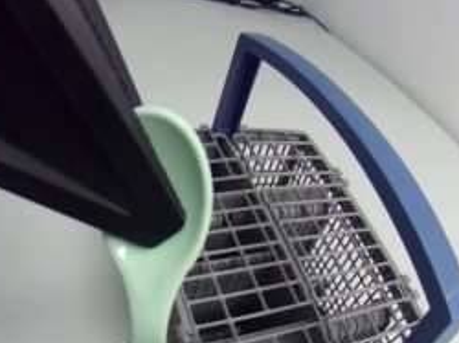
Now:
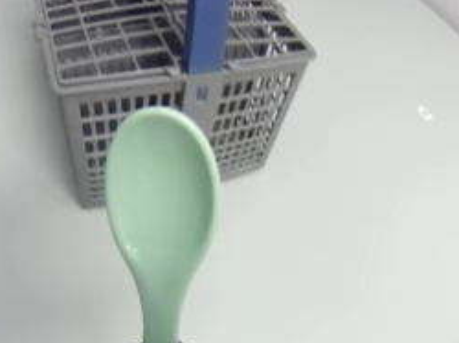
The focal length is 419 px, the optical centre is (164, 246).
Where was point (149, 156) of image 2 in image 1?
moved
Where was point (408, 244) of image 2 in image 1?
out of view
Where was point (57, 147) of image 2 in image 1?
out of view
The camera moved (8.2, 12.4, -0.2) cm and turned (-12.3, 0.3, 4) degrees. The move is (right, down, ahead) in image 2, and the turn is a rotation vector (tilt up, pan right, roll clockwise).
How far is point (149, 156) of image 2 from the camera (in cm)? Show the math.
In image 1: it moved, so can't triangulate
Depth by eye ≈ 9.2 cm
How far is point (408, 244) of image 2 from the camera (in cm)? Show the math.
In image 1: out of view, so can't triangulate
Depth by eye ≈ 30.0 cm
